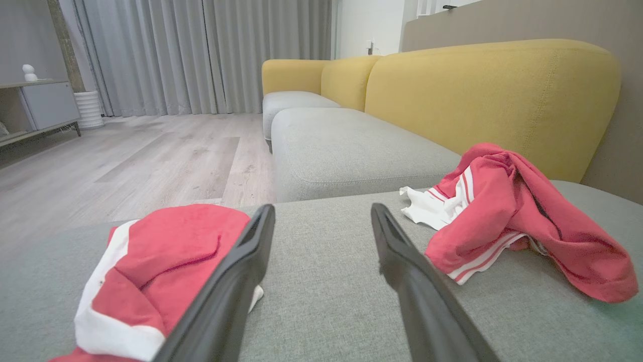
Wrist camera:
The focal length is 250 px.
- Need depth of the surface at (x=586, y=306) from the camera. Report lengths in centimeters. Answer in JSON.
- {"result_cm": 21.2}
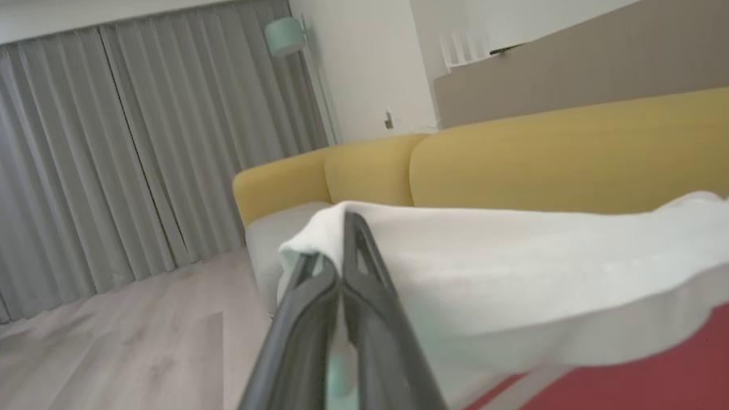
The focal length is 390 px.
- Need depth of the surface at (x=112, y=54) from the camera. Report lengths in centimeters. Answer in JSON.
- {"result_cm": 280.0}
